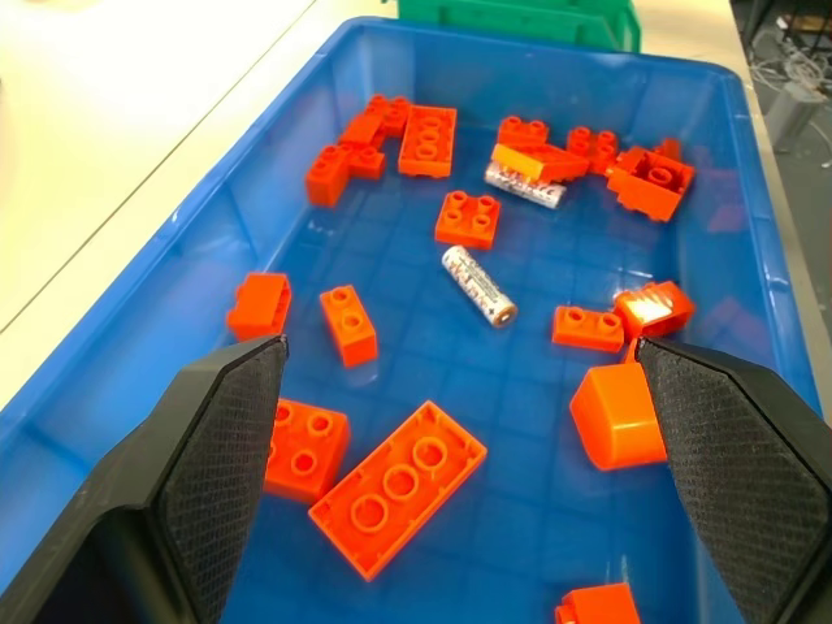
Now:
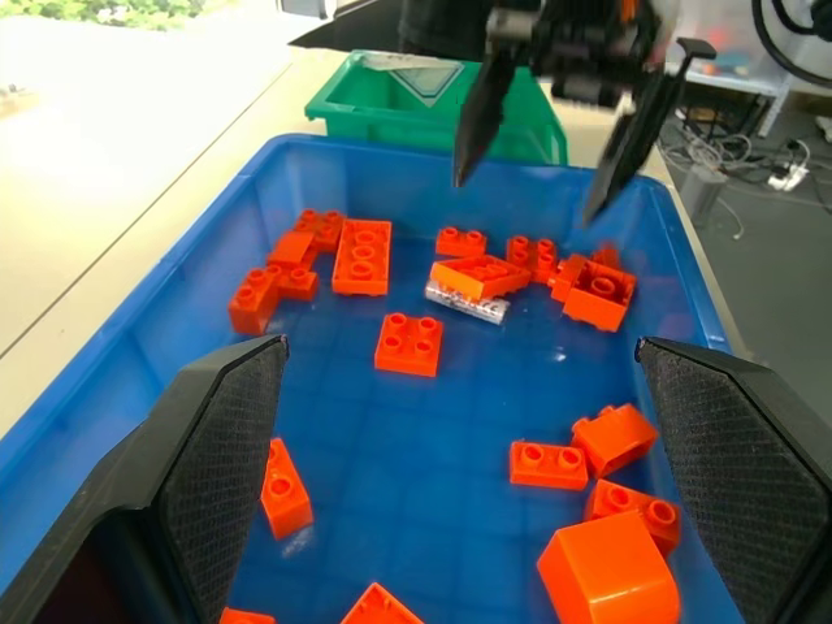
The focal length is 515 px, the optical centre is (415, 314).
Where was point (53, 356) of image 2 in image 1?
[154, 216]
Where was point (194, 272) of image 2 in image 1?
[277, 139]
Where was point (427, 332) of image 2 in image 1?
[485, 209]
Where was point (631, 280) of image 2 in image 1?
[689, 171]
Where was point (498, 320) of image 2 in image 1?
[553, 204]
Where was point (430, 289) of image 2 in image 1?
[490, 172]
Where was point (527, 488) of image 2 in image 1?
[567, 347]
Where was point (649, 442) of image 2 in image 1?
[685, 316]
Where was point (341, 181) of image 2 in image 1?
[410, 66]
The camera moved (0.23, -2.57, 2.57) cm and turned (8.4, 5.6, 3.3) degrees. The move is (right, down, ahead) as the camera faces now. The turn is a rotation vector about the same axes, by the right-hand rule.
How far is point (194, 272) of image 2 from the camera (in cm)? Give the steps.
In image 1: (277, 139)
Lens distortion: small
Corrected for the turn = (277, 139) rotated by (-8.4, -5.6, -3.3) degrees = (220, 225)
Parallax in y = 225 - 272 = -47 px
Pixels from centre = 225 - 314 = -89 px
Depth = (focal length * move down - pixels from centre * move ahead) / parallax = (515 * (-2.57) - (-89) * 2.57) / (-47) = (-1323.55 - (-228.73)) / (-47) = -1094.82 / (-47) = 23.3 cm
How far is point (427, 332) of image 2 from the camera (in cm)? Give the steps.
In image 1: (485, 209)
Lens distortion: small
Corrected for the turn = (485, 209) rotated by (-8.4, -5.6, -3.3) degrees = (430, 284)
Parallax in y = 284 - 332 = -48 px
Pixels from centre = 284 - 314 = -30 px
Depth = (focal length * move down - pixels from centre * move ahead) / parallax = (515 * (-2.57) - (-30) * 2.57) / (-48) = (-1323.55 - (-77.1)) / (-48) = -1246.45 / (-48) = 26.0 cm
